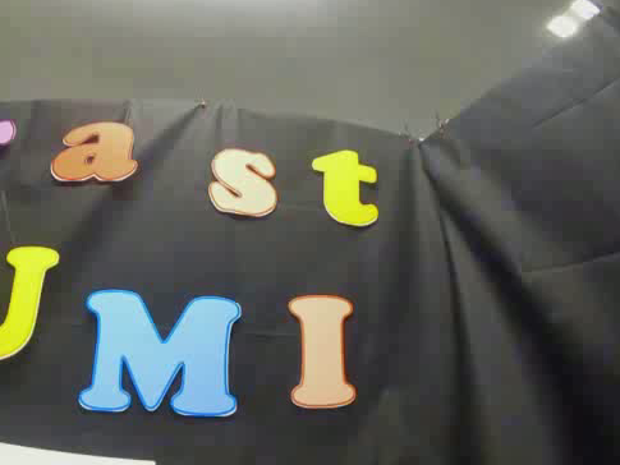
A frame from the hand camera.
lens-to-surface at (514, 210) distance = 944 millimetres
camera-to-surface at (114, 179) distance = 979 millimetres
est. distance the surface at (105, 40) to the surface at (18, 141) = 1530 millimetres
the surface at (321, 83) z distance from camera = 2613 millimetres
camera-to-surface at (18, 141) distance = 942 millimetres
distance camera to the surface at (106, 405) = 692 millimetres
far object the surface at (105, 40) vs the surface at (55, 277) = The surface at (105, 40)
